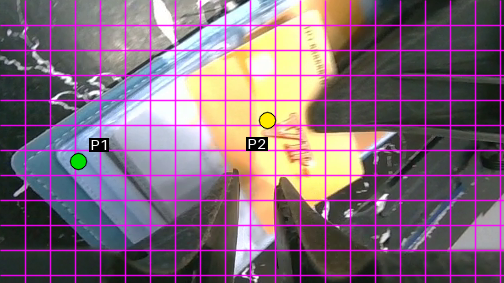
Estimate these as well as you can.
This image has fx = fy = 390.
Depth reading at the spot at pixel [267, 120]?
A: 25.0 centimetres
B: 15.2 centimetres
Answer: B
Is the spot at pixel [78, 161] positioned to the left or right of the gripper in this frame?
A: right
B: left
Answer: B
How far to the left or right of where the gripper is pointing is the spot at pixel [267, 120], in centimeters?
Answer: right 0.5 centimetres
